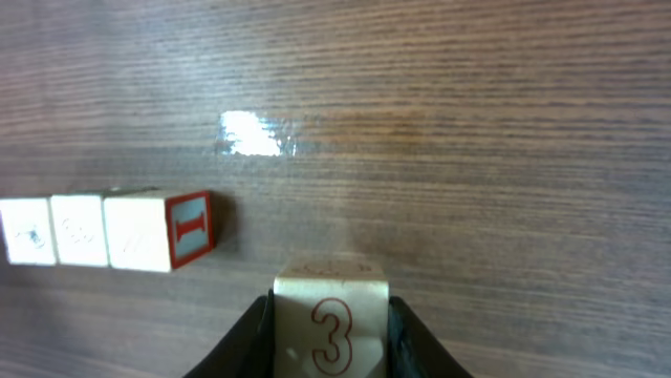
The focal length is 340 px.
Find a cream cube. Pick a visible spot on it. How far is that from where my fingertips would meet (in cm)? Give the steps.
Where the fingertips would meet: at (331, 313), depth ≈ 9.5 cm
Cream cube: at (24, 211), depth ≈ 14.9 cm
Forward = object depth − fingertip depth = 14.9 − 9.5 = 5.4 cm
Right of the fingertips ≈ -13.6 cm
Down from the fingertips ≈ -2.4 cm
Distance = √(forward² + right² + down²) = √(5.4² + (-13.6)² + (-2.4)²) = 14.8 cm
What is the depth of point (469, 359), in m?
0.136
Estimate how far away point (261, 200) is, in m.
0.150
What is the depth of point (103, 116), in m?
0.167
